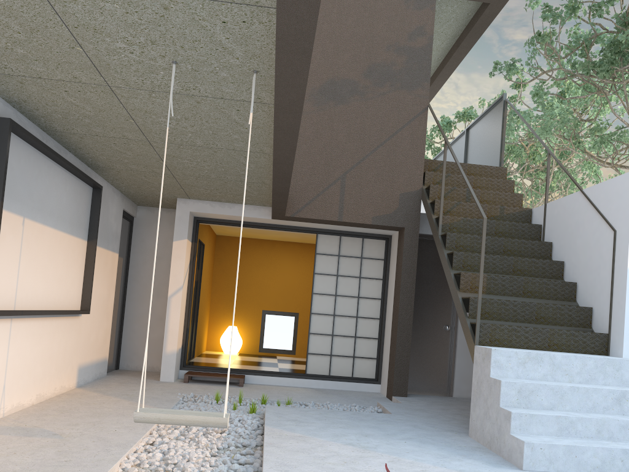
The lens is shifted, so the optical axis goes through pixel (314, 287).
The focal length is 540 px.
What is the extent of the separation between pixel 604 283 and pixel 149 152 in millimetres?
4031

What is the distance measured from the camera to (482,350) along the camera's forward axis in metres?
4.23

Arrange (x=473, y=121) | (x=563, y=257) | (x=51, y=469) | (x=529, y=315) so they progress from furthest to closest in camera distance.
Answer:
(x=473, y=121), (x=563, y=257), (x=529, y=315), (x=51, y=469)

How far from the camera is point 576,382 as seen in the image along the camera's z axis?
411 cm

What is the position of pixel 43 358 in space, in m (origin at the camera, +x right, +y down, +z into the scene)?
(-2.30, 0.60, 4.60)

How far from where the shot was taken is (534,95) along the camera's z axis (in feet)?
25.3

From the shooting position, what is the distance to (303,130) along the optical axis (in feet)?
20.8

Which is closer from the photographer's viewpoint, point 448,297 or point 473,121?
point 448,297

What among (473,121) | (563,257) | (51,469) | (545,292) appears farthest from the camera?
(473,121)

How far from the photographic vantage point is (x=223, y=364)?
7.61 meters

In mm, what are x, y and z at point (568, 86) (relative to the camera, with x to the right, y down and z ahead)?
(4726, -3726, 10092)

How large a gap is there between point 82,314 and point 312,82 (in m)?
3.66

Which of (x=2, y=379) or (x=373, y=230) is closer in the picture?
(x=2, y=379)

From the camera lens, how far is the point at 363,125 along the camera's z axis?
641 centimetres

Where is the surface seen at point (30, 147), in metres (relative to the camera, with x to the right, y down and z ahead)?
(-2.09, -1.03, 4.00)

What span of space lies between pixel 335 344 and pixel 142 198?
3.05m

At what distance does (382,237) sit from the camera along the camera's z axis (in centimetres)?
708

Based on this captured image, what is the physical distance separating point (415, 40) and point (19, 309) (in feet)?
17.2

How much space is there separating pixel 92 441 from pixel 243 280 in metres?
6.26

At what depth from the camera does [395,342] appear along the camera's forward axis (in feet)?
20.9

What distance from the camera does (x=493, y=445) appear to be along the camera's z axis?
12.8 ft

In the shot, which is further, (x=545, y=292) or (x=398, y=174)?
(x=398, y=174)

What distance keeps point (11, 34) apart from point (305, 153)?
3.94m
